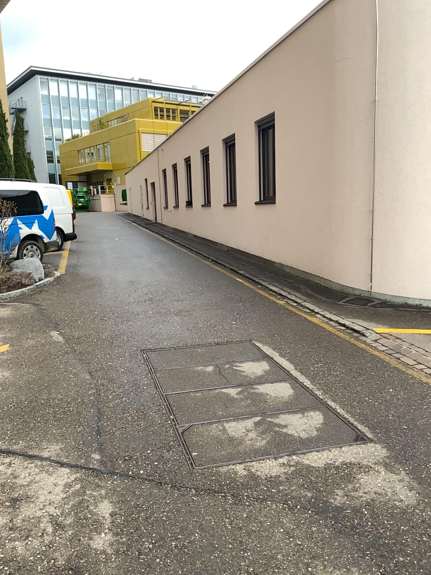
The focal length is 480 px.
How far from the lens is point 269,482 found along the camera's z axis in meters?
2.61

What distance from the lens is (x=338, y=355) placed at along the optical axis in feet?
15.5

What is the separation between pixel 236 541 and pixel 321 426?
4.14ft

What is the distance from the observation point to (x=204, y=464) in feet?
9.16

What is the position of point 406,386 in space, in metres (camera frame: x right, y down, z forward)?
(1.60, 0.88, 4.00)

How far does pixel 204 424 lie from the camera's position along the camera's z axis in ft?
10.8

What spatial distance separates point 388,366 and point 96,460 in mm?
2843

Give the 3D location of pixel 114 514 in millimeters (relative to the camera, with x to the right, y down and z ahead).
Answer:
(-492, 1146, 2352)

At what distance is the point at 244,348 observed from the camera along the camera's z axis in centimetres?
489

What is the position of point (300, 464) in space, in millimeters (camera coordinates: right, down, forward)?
(503, 1071, 2789)

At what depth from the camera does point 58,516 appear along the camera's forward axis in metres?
2.34

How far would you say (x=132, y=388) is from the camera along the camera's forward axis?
3.93m

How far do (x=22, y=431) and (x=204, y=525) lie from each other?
5.01ft

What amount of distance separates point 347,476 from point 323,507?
34cm

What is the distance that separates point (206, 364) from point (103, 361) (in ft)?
3.21

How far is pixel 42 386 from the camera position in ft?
12.8

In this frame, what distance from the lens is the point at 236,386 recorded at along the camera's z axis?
3947 millimetres
